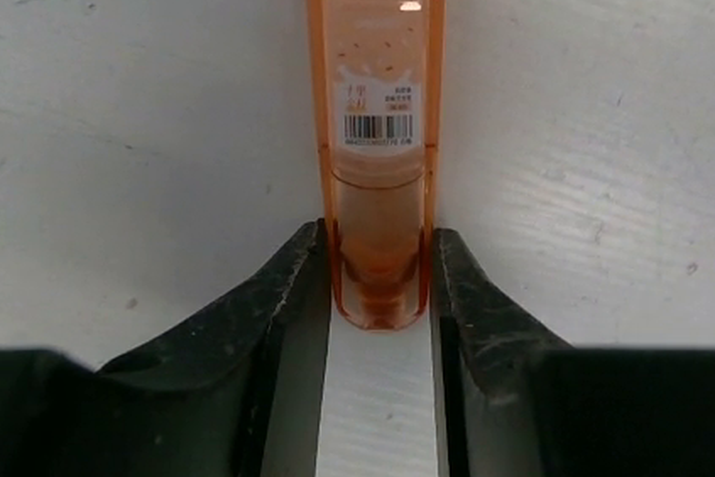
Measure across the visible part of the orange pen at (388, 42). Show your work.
Real size ≈ 2.6 cm
Edge pixels: (310, 42), (442, 42)
Size in the image = 442 − 310 = 132 px
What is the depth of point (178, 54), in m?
0.138
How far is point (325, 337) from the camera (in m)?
0.133
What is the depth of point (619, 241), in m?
0.151
